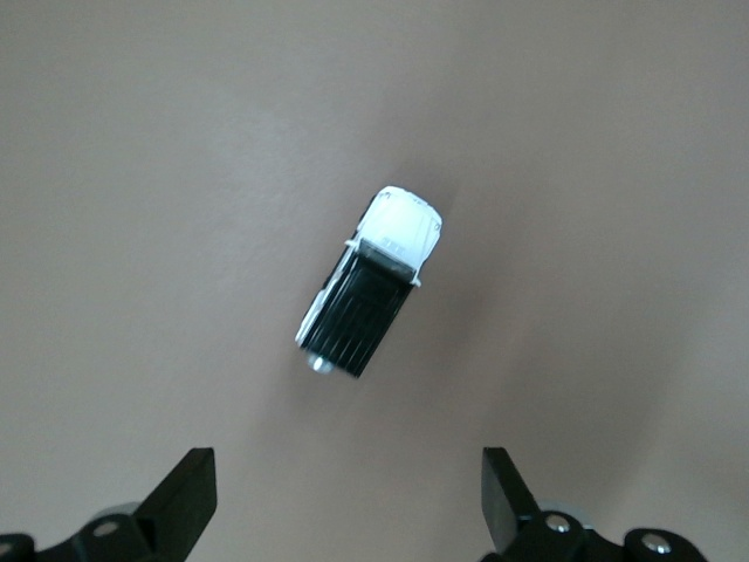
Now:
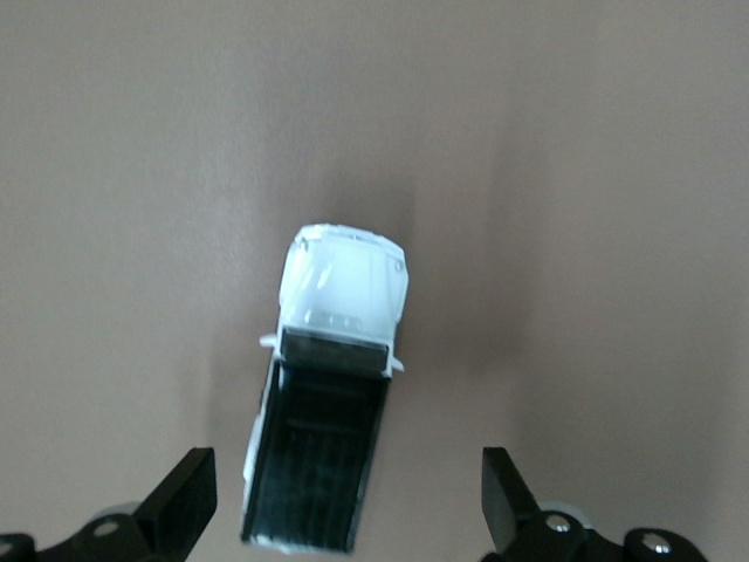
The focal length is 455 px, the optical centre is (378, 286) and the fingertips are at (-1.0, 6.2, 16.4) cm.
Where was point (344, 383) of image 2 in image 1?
[387, 275]
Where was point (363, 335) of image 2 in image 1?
[404, 259]
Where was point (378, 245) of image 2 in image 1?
[429, 210]
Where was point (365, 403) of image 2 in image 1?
[396, 294]
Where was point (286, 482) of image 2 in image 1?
[336, 322]
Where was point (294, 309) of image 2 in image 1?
[369, 230]
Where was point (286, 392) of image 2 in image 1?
[355, 270]
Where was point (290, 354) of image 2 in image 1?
[362, 252]
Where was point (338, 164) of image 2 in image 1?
[419, 155]
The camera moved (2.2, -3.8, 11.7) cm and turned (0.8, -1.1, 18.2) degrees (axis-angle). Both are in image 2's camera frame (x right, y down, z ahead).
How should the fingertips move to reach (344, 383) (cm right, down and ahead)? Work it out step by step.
Same point in image 1: (387, 275)
Lens distortion: small
Without the rotation = (387, 275) rotated by (-0.8, 1.1, -18.2) degrees = (393, 278)
Parallax in y = 278 - 383 = -105 px
Pixels from centre = 278 - 286 = -8 px
Depth = (focal length × move down - pixels from centre × move ahead) / parallax = (455 × (-3.8) - (-8) × 11.7) / (-105) = (-1729 - (-93.6)) / (-105) = -1635.4 / (-105) = 15.6 cm
Right of the camera = (x - centre x) × depth / focal length = (344 - 378) × 15.6 / 455 = -1.2 cm
Down from the camera = (y - centre y) × depth / focal length = (383 - 286) × 15.6 / 455 = 3.3 cm
Offset = (right, down, depth) - fingertips = (-1.2, 3.3, 15.6) - (-1.0, 6.2, 16.4) = (-0.2, -2.9, -0.8) cm
Between the fingers? no
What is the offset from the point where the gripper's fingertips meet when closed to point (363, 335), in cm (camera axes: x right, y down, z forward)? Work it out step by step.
Same point in image 1: (404, 259)
Lens distortion: small
Without the rotation = (404, 259) rotated by (-0.8, 1.1, -18.2) degrees = (404, 257)
Parallax in y = 257 - 335 = -78 px
Pixels from centre = 257 - 286 = -29 px
Depth = (focal length × move down - pixels from centre × move ahead) / parallax = (455 × (-3.8) - (-29) × 11.7) / (-78) = (-1729 - (-339.3)) / (-78) = -1389.7 / (-78) = 17.8 cm
Right of the camera = (x - centre x) × depth / focal length = (363 - 378) × 17.8 / 455 = -0.6 cm
Down from the camera = (y - centre y) × depth / focal length = (335 - 286) × 17.8 / 455 = 1.9 cm
Offset = (right, down, depth) - fingertips = (-0.6, 1.9, 17.8) - (-1.0, 6.2, 16.4) = (0.4, -4.3, 1.4) cm
Between the fingers? no
